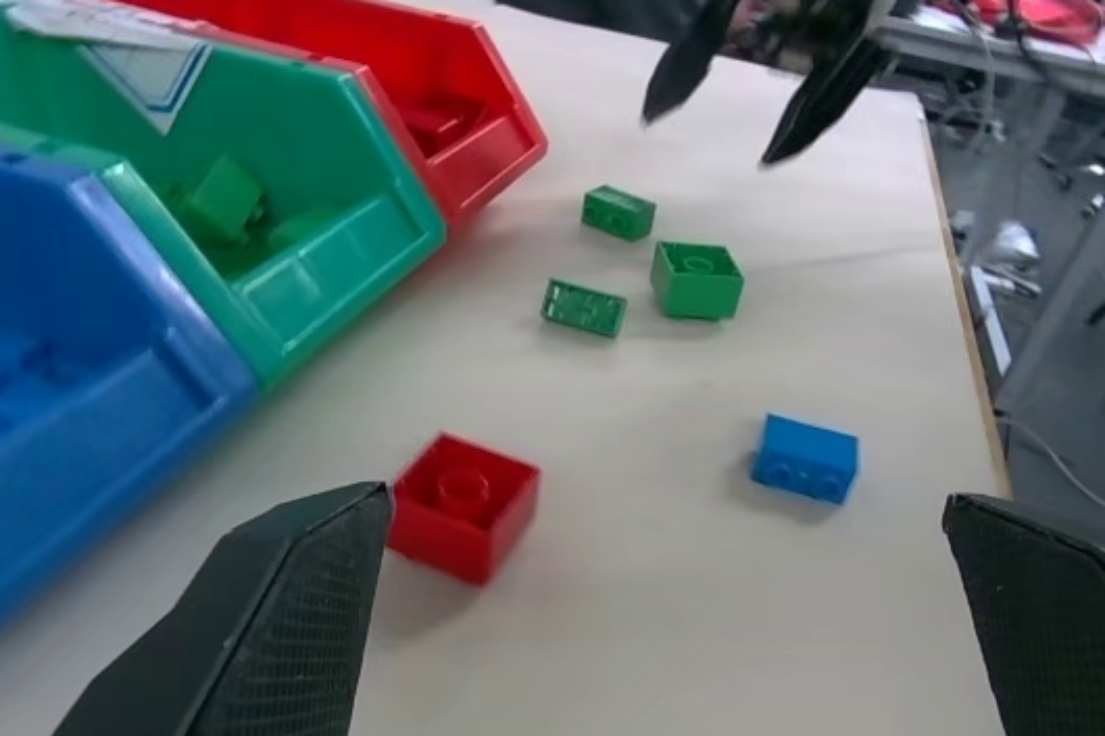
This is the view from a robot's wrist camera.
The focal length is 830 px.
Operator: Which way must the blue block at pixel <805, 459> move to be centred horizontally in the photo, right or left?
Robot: left
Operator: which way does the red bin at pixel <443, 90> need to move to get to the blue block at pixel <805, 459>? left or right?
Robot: right
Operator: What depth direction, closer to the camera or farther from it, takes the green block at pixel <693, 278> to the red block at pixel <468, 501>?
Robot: closer
